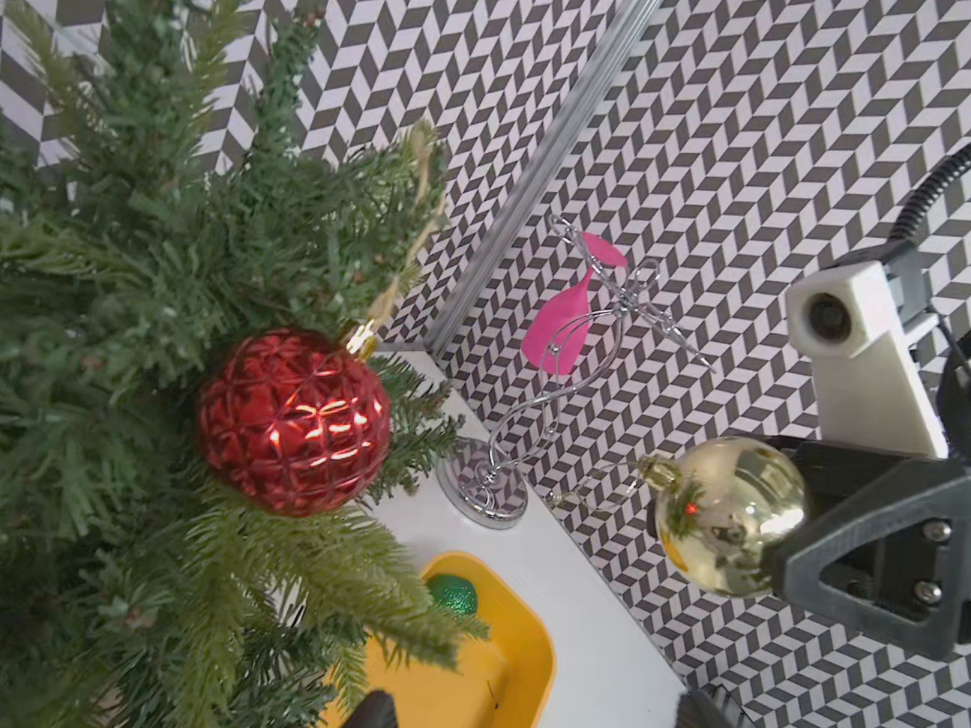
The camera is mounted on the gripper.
**Left/right offset of the gold ornament @ (x=732, y=492) with respect to the end effector?**
right by 7.9 centimeters

**How far is it, along the gripper's heading, from the fingertips to the green bauble @ (x=452, y=589)?**
approx. 31.2 centimeters

**By how much, and which way, is the green bauble @ (x=452, y=589) off to the side of the gripper?**
left by 5.3 centimeters

**Gripper needs to go left or right to reach the red patterned ornament @ (x=292, y=405)?**
left

**how much further does the gripper need to advance to be level with the red patterned ornament @ (x=292, y=405)**
approx. 6.2 centimeters

**What vertical jog, in the end effector's frame, puts the fingertips in line with the red patterned ornament @ (x=292, y=405)?**
up by 2.9 centimeters

**How much distance separates the camera from the gold ornament @ (x=732, y=492)?**
approx. 17.6 centimeters

